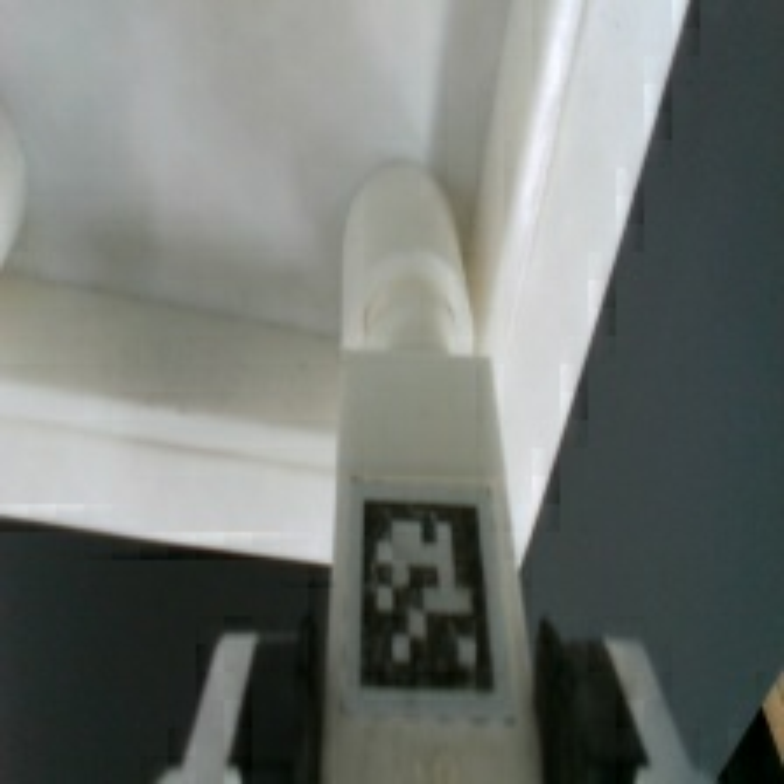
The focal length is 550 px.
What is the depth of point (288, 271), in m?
0.16
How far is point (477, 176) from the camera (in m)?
0.15
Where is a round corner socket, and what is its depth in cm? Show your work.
Location: (404, 278)
Endpoints: (344, 259), (460, 259)
Size in pixels = 460 - 344 = 116 px
True size ≈ 3.0 cm
Distance from the camera = focal length * true size / size in pixels = 550 * 3.0 / 116 = 14.2 cm
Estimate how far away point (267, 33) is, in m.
0.14
